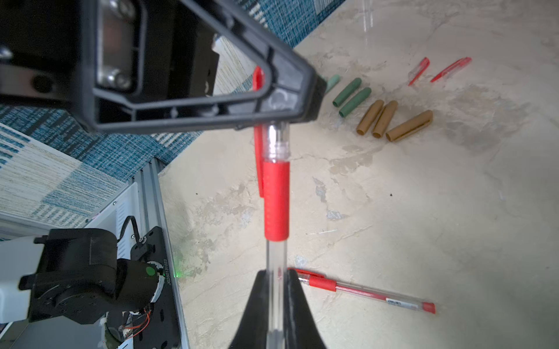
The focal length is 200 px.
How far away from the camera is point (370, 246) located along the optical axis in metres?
0.22

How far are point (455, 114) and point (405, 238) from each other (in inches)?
6.43

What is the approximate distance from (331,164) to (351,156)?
0.098 ft

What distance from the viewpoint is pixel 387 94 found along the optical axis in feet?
1.00

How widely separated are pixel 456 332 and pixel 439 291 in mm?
28

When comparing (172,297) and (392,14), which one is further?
(392,14)

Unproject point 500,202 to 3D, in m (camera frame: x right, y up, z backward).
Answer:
(0.217, -0.028, -0.190)

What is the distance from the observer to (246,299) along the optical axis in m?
0.25

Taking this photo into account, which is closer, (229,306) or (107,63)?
(107,63)

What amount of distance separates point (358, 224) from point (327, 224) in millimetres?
36

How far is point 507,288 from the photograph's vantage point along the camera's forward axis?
0.537ft

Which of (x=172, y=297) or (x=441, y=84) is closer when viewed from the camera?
(x=441, y=84)

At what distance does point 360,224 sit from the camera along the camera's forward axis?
0.23 meters

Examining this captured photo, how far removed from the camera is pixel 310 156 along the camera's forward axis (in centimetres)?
31.2

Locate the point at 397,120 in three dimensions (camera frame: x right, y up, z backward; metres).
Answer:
(0.170, 0.068, -0.277)

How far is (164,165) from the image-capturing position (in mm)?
544

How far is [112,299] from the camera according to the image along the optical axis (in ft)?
0.79
